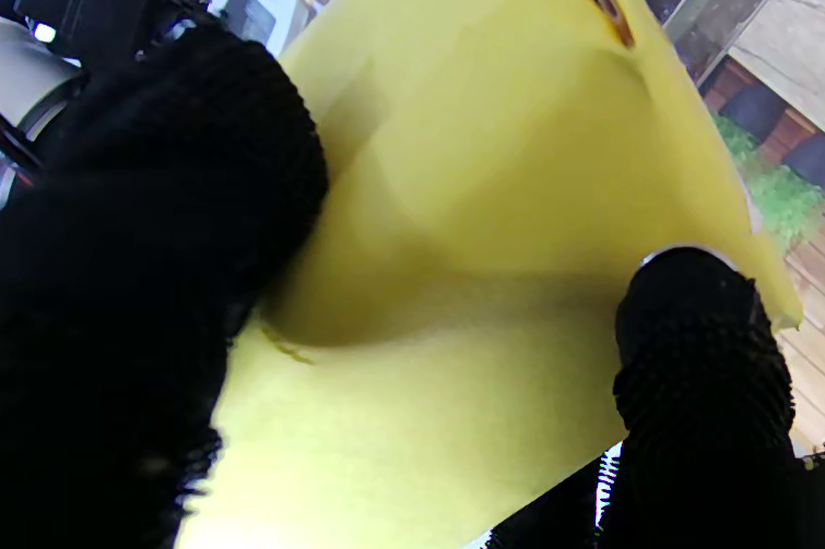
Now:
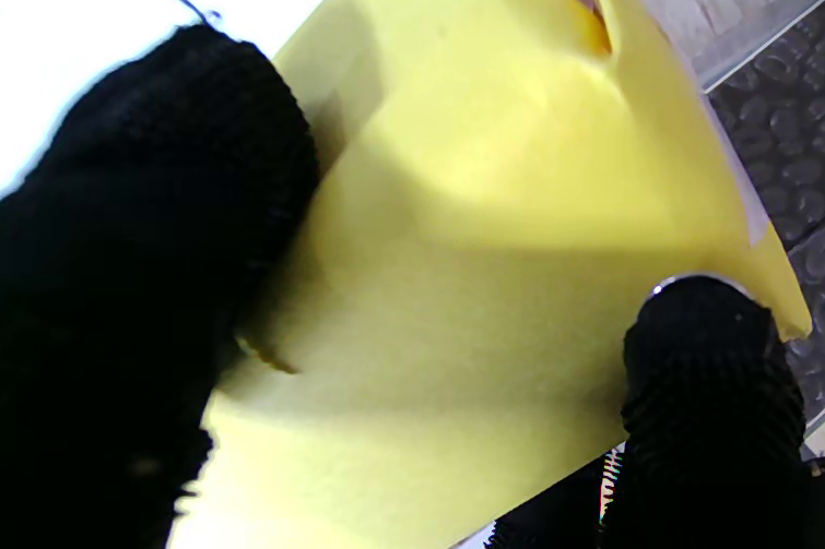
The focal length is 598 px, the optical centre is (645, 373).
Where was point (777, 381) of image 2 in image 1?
on the gripper
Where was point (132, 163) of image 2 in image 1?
on the gripper
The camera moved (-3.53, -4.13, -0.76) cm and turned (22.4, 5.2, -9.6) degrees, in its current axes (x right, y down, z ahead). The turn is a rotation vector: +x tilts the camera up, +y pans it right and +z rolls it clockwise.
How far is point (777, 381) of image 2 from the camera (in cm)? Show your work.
Same point in image 1: it moves with the camera, so can't triangulate
Estimated depth ≈ 7.5 cm
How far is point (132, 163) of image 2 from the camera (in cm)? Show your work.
Same point in image 1: it moves with the camera, so can't triangulate
Estimated depth ≈ 6.4 cm
